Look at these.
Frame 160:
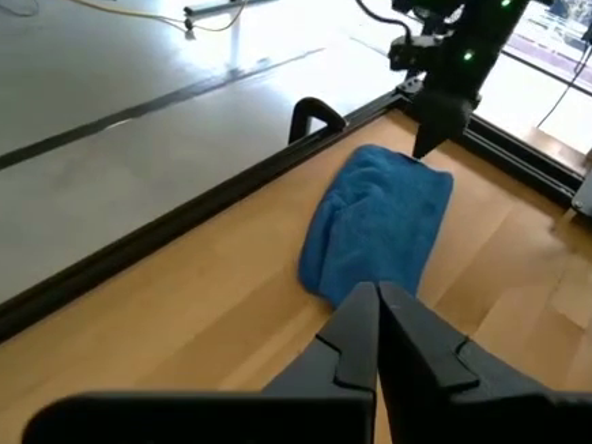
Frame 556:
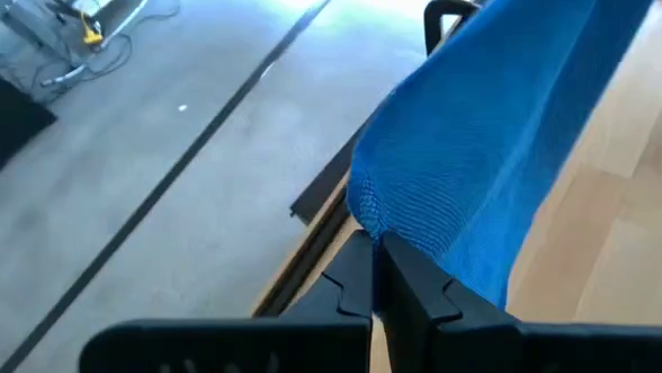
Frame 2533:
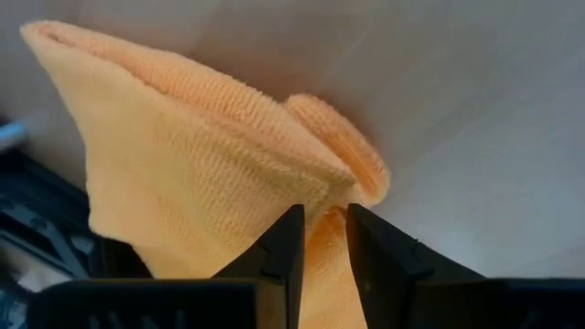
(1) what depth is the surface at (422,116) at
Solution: 11.8 cm.
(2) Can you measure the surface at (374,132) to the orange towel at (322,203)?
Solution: 3.8 cm.
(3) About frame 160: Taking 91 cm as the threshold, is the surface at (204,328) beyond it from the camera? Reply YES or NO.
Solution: NO.
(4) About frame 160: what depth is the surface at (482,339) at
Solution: 43.2 cm.
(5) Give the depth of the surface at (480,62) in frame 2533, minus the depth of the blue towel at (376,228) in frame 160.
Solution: -39.6 cm.
